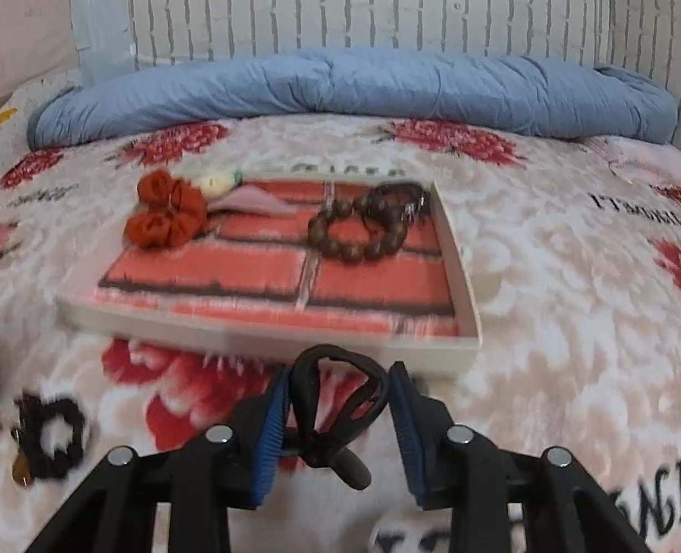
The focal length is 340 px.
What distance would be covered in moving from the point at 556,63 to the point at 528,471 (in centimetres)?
102.1

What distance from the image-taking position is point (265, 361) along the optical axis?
0.222m

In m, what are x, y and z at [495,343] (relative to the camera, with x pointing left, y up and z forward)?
(-0.116, -0.050, 0.231)

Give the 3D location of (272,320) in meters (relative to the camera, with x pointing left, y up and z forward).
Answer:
(0.050, -0.032, 0.246)

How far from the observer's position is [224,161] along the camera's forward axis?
0.498 meters

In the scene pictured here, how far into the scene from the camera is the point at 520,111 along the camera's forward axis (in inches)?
25.20

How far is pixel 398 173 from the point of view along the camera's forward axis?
455mm

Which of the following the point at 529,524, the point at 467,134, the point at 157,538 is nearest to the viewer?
the point at 529,524

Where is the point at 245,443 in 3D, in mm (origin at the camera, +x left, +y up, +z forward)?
(23, -40, 72)

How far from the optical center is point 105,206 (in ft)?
1.311

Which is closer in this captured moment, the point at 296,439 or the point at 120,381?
the point at 296,439

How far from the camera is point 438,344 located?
0.625 feet

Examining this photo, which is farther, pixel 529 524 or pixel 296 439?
pixel 296 439

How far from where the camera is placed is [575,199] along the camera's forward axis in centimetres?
41.7

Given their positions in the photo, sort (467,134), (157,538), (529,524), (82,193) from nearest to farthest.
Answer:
(529,524), (157,538), (82,193), (467,134)

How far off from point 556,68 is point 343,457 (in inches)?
38.62

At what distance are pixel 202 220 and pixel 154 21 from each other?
1.177m

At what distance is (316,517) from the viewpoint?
14.2 cm

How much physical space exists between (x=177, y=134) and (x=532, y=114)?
81.4 centimetres

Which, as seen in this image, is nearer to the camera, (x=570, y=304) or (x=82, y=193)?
(x=570, y=304)

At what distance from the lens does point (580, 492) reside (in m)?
0.047

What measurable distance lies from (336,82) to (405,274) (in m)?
0.583

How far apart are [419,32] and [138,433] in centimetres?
124.0
